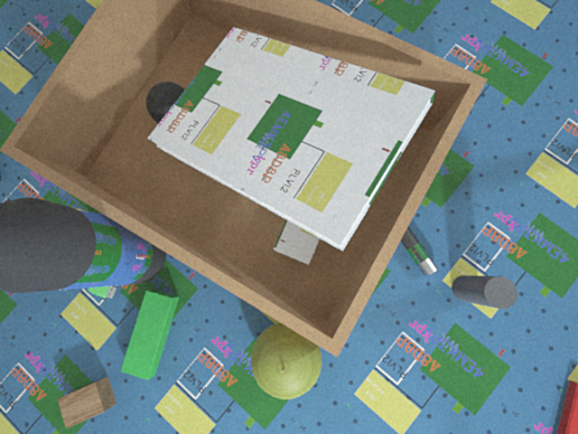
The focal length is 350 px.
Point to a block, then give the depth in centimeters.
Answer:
(149, 334), 42.1 centimeters

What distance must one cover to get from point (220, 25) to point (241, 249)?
318 mm

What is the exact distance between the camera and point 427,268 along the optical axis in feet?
1.355

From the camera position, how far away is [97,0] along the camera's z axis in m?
0.522

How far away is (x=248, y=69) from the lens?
0.378 metres

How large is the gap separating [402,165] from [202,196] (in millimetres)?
265

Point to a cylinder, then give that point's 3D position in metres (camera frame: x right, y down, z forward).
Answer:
[485, 290], at (0.195, 0.073, 0.344)

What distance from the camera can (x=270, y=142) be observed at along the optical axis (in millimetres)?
338

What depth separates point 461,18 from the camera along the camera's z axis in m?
0.477

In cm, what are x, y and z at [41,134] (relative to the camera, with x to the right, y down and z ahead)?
(-27.4, -9.2, 38.4)

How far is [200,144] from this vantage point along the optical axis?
14.10 inches

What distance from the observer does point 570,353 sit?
1.328 ft

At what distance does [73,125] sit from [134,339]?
10.55 inches

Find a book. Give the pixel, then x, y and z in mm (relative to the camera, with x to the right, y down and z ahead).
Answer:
(293, 130), at (5, -83, 336)

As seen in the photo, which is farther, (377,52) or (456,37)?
(456,37)

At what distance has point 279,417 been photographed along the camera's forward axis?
0.416 metres

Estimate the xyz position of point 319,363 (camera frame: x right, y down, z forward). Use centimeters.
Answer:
(3.3, 15.8, 37.3)

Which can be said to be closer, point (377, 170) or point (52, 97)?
point (377, 170)

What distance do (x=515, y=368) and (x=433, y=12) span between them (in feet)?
1.547
